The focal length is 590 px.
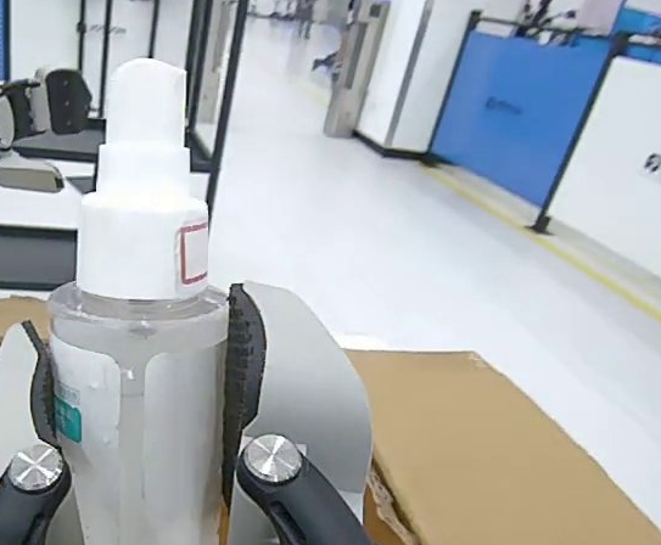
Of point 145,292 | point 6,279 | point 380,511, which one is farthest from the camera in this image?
point 6,279

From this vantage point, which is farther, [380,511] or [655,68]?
[655,68]

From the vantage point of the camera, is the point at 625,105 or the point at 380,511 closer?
the point at 380,511

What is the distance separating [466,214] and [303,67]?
2534 mm

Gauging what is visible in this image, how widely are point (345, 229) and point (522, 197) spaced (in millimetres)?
1505

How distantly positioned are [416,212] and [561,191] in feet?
2.856

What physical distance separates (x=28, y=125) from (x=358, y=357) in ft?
1.025

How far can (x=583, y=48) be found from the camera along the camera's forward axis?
3606 millimetres

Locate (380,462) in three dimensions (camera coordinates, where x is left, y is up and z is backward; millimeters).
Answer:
(-22, -100, -307)

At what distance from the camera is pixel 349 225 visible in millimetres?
3060

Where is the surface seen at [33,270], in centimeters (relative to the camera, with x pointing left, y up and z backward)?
(70.1, 0.1, -126.6)

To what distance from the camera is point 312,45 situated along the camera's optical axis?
5.400m

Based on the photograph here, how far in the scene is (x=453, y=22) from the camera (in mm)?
4279

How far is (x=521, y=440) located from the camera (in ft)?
1.121

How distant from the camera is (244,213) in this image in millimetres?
2880

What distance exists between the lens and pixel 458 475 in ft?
1.011

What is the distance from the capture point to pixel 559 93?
373.6 cm

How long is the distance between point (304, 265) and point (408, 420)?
2204 mm

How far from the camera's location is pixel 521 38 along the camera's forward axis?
3.984 metres

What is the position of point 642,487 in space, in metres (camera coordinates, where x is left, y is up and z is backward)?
(-0.847, -0.602, -1.753)

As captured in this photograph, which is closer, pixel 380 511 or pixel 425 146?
pixel 380 511

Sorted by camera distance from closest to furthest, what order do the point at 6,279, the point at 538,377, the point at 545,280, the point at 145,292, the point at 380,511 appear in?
the point at 145,292, the point at 380,511, the point at 6,279, the point at 538,377, the point at 545,280

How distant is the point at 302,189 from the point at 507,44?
1757 millimetres
